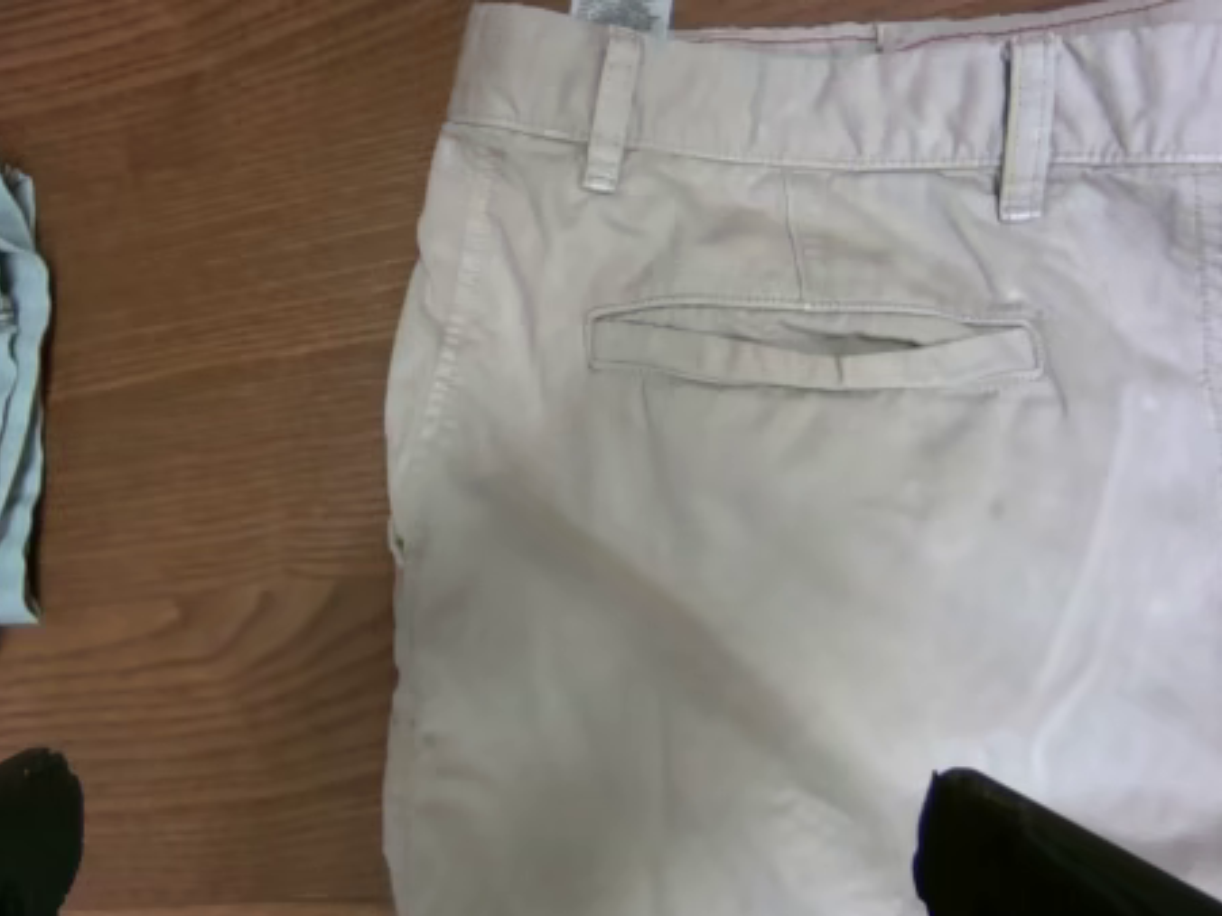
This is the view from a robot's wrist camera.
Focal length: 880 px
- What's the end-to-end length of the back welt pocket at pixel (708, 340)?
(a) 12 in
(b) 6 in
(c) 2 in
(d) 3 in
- b
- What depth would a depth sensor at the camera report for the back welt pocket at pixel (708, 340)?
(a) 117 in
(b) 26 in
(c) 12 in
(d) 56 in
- c
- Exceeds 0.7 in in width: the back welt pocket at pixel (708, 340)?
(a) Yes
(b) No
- a
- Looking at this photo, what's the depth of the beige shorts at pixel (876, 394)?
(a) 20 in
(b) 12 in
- b
